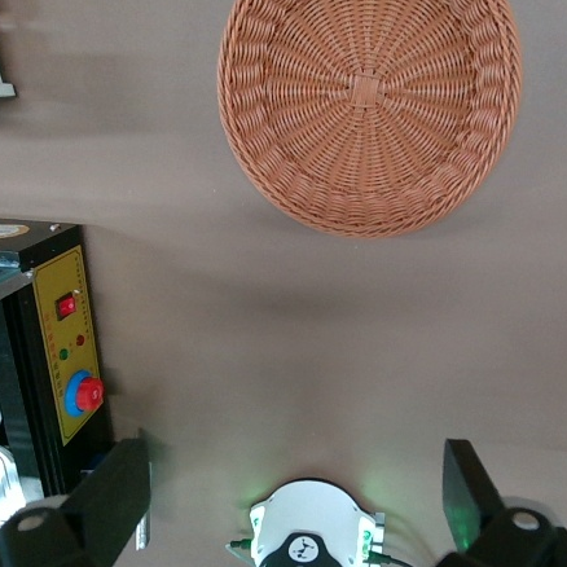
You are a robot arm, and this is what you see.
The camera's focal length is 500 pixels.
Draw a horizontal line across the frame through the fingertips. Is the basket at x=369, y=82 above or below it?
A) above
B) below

A) above

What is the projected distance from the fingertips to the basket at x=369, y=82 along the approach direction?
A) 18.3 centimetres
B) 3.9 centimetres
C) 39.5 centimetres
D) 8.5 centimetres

C) 39.5 centimetres

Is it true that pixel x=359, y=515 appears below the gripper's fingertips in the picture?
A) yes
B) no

A) yes

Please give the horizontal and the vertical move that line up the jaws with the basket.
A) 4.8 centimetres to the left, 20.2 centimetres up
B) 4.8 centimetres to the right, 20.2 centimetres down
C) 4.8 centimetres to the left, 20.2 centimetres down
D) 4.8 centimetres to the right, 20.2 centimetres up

D) 4.8 centimetres to the right, 20.2 centimetres up

